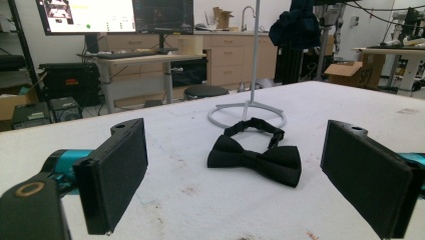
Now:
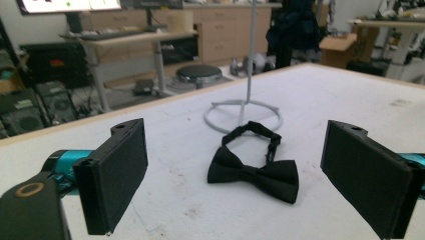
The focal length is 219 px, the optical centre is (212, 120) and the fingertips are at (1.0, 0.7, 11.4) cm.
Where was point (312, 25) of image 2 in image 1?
[313, 23]
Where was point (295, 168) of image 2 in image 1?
[297, 154]
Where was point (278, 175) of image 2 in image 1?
[280, 159]
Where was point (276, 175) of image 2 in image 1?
[278, 159]
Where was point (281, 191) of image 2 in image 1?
[282, 175]
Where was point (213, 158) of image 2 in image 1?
[213, 145]
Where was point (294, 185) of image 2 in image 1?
[296, 170]
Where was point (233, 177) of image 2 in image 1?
[233, 162]
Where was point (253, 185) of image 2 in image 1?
[254, 171]
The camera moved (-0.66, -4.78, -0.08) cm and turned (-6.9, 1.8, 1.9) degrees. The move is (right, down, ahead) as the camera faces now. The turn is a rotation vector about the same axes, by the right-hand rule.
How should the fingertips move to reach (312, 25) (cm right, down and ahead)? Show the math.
Match in image 1: (313, 23)
Lens distortion: small
Corrected for the turn = (313, 23) rotated by (6.9, -1.8, -1.9) degrees = (307, -12)
Shift in y = -12 - 25 = -37 px
Pixels from centre = -12 - 120 = -132 px
Depth = (focal length * move down - pixels from centre * move ahead) / shift = (219 * (-4.78) - (-132) * (-0.08)) / (-37) = (-1046.82 - 10.56) / (-37) = -1057.38 / (-37) = 28.6 cm
Right of the camera = (x - centre x) * depth / focal length = (312 - 212) * 28.6 / 219 = 13.1 cm
Down from the camera = (y - centre y) * depth / focal length = (25 - 120) * 28.6 / 219 = -12.4 cm
Offset = (right, down, depth) - fingertips = (13.1, -12.4, 28.6) - (1.0, 0.7, 11.4) = (12.1, -13.1, 17.2) cm
Between the fingers? no
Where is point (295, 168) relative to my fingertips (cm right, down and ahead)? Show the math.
Match in image 1: (297, 154)
Lens distortion: small
Corrected for the turn = (297, 154) rotated by (6.9, -1.8, -1.9) degrees = (289, 124)
Shift in y = 124 - 168 = -44 px
Pixels from centre = 124 - 120 = 4 px
Depth = (focal length * move down - pixels from centre * move ahead) / shift = (219 * (-4.78) - 4 * (-0.08)) / (-44) = (-1046.82 - (-0.32)) / (-44) = -1046.5 / (-44) = 23.8 cm
Right of the camera ~ 9.1 cm
Down from the camera ~ 5.4 cm
Offset = (right, down, depth) - fingertips = (9.1, 5.4, 23.8) - (1.0, 0.7, 11.4) = (8.1, 4.7, 12.4) cm
Between the fingers? no
